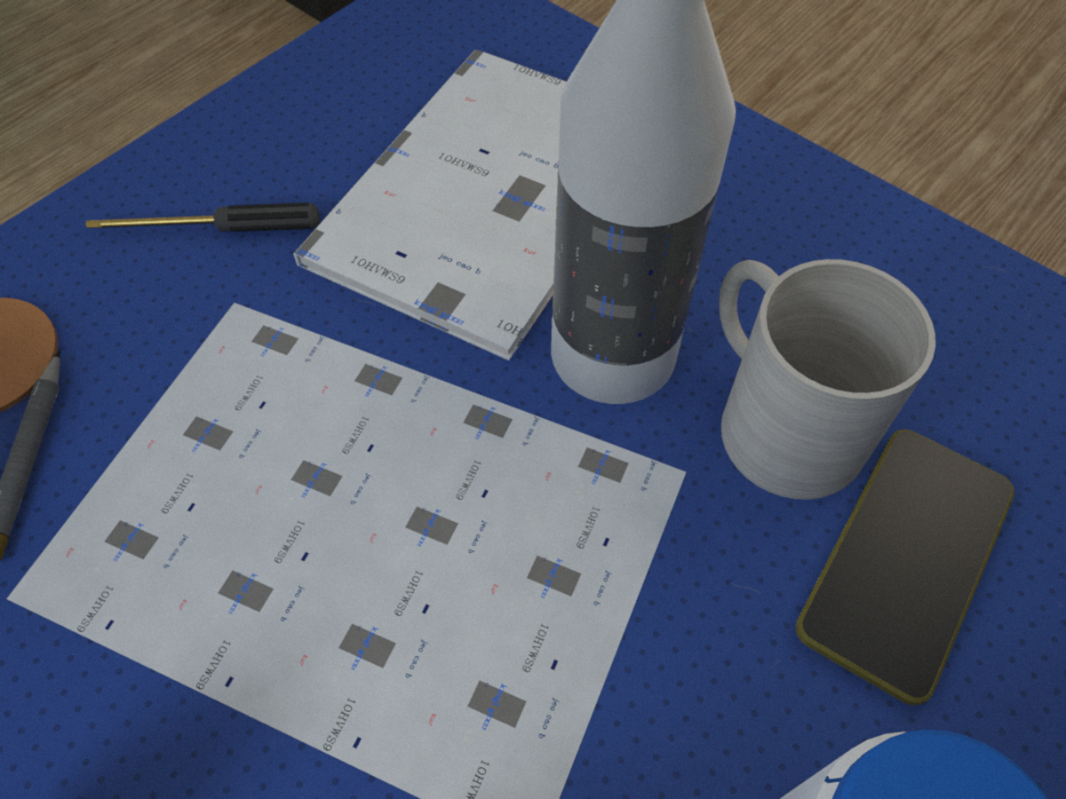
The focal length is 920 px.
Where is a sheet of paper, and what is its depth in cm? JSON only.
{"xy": [365, 560], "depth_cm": 48.4}
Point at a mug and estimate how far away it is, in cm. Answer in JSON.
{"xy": [832, 348], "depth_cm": 51.3}
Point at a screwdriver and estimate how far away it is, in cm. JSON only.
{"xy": [234, 218], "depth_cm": 59.2}
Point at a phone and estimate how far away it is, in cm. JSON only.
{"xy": [906, 566], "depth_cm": 47.6}
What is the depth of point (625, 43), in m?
0.357
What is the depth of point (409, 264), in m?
0.577
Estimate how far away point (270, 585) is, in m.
0.477
